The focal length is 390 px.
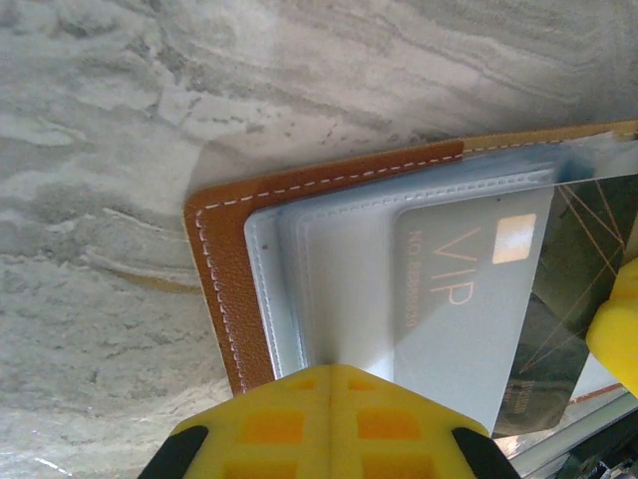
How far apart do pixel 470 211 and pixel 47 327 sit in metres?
0.082

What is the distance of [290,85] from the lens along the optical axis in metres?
0.067

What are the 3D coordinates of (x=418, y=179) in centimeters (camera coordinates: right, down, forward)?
(1.8, -1.2, 7.6)

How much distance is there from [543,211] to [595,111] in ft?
0.159

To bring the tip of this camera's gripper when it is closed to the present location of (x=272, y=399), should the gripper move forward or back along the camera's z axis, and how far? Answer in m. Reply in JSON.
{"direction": "back", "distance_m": 0.020}

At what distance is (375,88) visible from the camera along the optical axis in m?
0.075

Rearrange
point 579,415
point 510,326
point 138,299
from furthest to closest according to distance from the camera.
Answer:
point 579,415
point 510,326
point 138,299

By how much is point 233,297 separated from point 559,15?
0.093 meters

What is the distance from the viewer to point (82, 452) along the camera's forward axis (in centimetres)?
8.7

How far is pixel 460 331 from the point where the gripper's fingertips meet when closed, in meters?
0.034

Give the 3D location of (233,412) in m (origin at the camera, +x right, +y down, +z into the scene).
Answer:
(-0.016, 0.030, 0.068)

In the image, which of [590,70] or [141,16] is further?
[590,70]

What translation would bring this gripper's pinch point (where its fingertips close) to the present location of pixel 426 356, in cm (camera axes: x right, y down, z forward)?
(2.3, -0.7, 0.2)

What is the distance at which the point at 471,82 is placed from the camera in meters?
0.084

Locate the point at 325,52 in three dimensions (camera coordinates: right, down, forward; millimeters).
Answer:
(0, -32, 67)

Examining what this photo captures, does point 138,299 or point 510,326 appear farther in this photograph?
point 510,326

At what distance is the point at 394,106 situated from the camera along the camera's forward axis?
0.257ft

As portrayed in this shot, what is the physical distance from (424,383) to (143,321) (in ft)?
0.226

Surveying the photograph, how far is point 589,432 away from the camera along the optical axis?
293 mm

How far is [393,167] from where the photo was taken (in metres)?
0.078

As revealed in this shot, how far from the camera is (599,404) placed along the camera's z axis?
0.878ft

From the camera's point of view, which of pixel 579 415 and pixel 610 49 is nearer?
pixel 610 49

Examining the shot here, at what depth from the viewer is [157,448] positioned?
97mm

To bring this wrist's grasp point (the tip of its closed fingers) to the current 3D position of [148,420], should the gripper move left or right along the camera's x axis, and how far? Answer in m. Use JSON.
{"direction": "left", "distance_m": 0.043}

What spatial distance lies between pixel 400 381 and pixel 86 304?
0.072 meters

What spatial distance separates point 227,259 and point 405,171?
3.9cm

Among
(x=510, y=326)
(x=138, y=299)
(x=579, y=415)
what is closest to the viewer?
(x=138, y=299)
